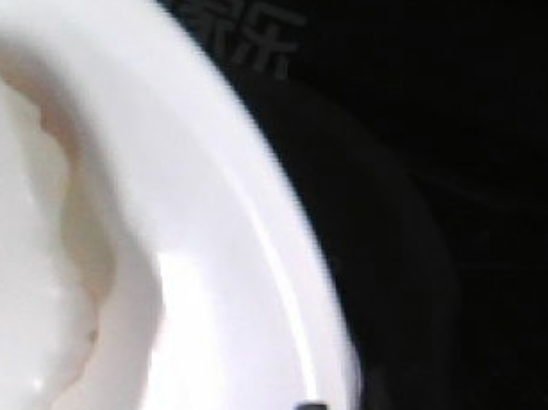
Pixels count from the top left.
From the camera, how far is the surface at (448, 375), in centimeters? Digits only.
18.0
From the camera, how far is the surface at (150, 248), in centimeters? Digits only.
13.5
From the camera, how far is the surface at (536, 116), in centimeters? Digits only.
17.9
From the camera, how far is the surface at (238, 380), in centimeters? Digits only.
12.7
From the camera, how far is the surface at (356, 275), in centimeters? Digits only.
18.5
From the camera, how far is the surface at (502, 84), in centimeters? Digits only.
18.1
